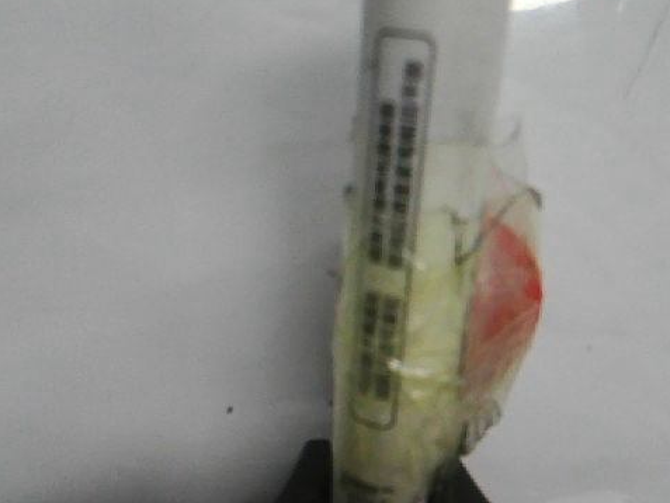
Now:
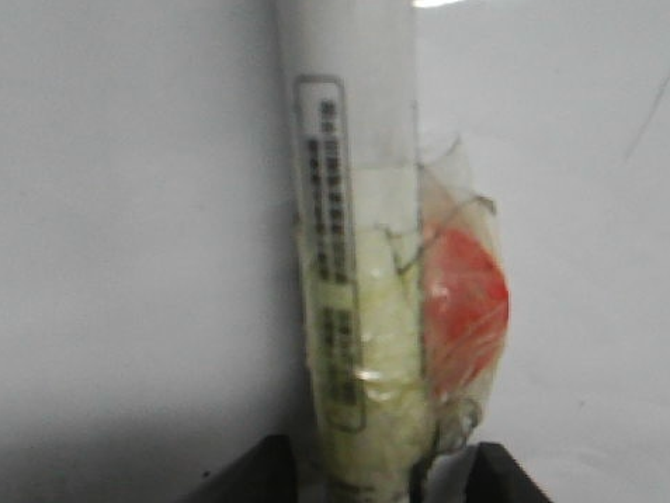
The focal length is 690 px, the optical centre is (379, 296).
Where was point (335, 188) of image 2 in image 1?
moved
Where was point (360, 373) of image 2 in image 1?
moved
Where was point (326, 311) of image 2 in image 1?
moved
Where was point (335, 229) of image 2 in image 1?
moved
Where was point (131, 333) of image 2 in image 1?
[167, 304]
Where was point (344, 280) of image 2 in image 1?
moved
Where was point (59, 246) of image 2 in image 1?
[110, 227]
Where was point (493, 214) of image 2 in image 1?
moved
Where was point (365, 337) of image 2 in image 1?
moved
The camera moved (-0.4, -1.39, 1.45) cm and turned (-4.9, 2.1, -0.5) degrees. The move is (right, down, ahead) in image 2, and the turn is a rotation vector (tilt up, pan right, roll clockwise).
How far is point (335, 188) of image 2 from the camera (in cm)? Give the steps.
Same point in image 1: it moved, so can't triangulate
Estimated depth ≈ 7.7 cm
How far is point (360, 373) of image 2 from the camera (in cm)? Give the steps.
Same point in image 1: it moved, so can't triangulate
Estimated depth ≈ 8.4 cm
